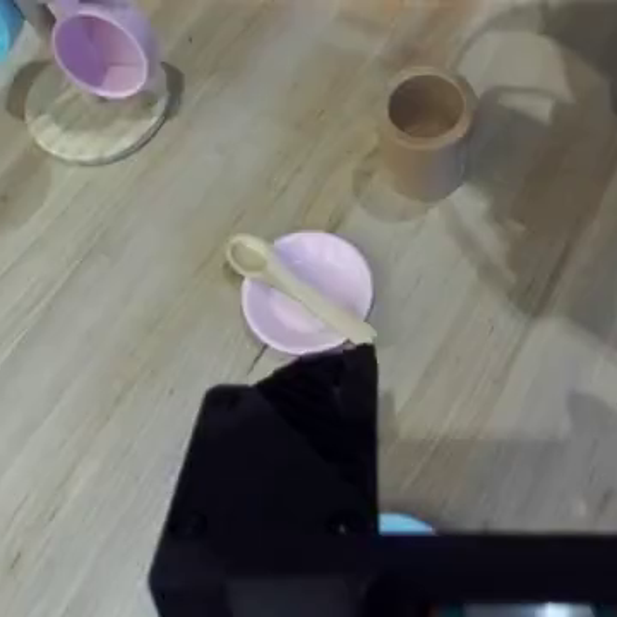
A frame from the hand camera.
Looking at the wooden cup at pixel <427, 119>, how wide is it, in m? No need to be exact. ~0.05 m
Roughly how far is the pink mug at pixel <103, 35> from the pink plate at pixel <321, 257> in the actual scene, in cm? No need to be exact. ~19 cm
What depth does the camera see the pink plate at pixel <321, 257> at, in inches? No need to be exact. ~15 in
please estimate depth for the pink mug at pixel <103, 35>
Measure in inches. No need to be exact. ~15 in
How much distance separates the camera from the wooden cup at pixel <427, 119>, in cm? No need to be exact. ~39 cm
